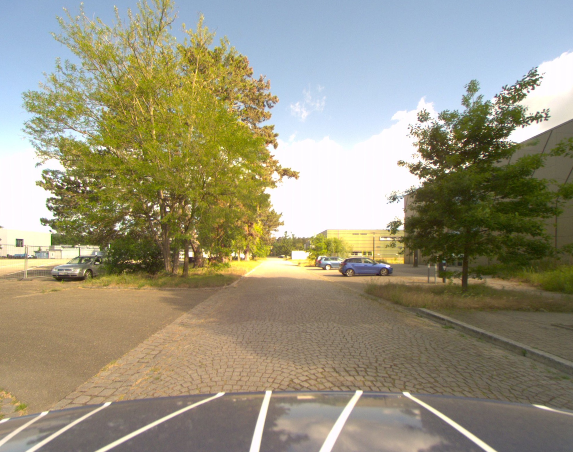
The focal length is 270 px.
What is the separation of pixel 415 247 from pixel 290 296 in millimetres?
4777

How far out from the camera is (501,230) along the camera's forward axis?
7602 millimetres

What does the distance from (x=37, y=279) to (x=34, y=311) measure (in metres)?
12.1

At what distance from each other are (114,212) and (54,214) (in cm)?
1112

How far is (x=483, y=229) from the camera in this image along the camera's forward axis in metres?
7.67

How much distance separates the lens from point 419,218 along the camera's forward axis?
30.8 ft

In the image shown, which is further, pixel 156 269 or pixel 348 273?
pixel 348 273

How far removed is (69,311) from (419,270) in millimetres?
26472

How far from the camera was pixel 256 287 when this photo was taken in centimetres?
1363

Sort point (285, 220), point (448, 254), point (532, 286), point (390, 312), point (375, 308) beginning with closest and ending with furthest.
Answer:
1. point (390, 312)
2. point (375, 308)
3. point (448, 254)
4. point (532, 286)
5. point (285, 220)

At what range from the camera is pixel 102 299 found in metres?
9.29

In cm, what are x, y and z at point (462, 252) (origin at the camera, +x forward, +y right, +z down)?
(931, 582, 93)

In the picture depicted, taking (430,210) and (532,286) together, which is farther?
(532,286)

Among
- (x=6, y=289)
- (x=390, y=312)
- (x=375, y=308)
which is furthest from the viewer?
(x=6, y=289)

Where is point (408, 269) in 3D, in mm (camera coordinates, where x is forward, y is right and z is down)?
(27681, 12153, 4521)

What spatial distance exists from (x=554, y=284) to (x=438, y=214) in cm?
791

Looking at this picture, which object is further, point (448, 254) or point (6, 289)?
point (6, 289)

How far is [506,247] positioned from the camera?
9.24 m

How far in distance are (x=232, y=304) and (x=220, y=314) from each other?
5.69 ft

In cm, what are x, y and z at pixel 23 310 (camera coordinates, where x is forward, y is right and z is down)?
(715, -779, 247)

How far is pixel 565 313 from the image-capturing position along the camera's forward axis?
23.7 feet

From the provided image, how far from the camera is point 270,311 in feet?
24.8

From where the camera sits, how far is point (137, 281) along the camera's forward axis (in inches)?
472
